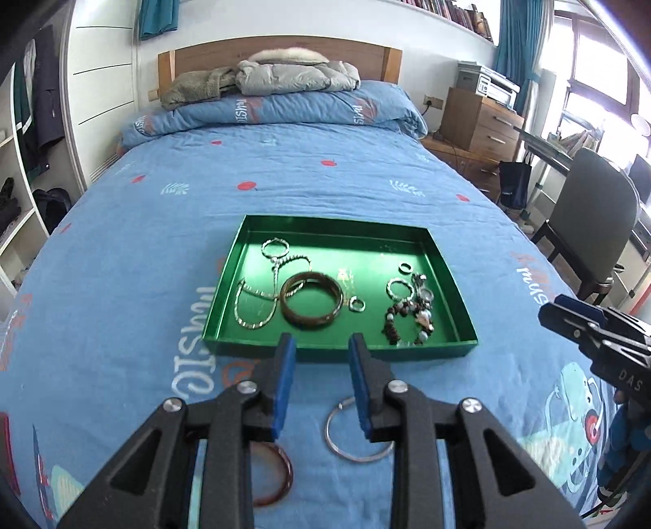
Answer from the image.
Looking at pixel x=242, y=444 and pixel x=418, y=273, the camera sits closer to pixel x=242, y=444.
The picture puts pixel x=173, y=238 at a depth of 37cm.
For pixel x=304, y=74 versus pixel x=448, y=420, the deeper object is pixel x=304, y=74.
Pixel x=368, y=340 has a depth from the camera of 27cm.
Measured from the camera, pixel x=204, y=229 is 39cm away.
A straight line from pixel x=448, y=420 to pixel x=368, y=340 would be 21cm long.
